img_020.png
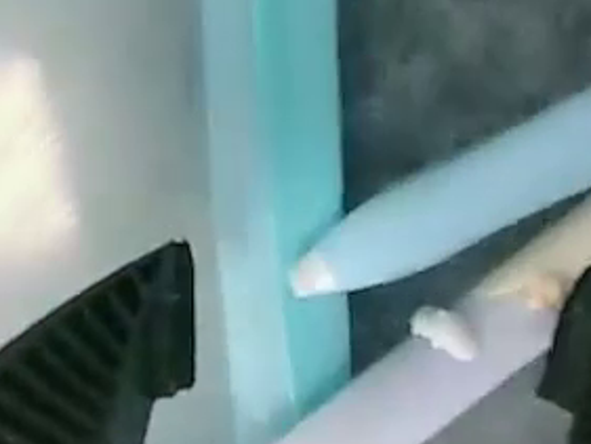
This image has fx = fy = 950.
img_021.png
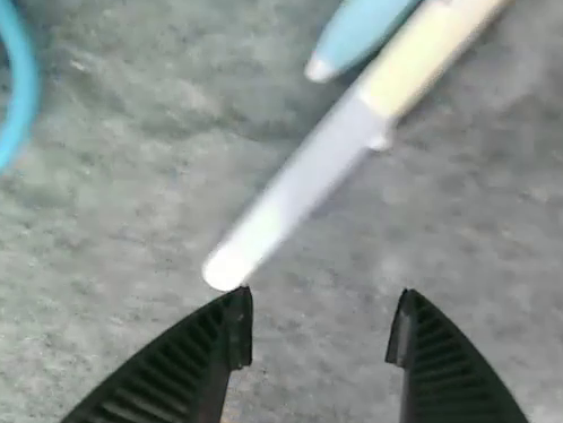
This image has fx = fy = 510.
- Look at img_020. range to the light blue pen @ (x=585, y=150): 12.4 cm
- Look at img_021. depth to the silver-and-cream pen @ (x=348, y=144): 12.8 cm
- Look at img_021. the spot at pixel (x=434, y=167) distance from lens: 14.0 cm
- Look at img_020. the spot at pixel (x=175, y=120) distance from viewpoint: 13.6 cm
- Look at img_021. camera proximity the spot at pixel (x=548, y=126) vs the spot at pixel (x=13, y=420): the spot at pixel (x=548, y=126)
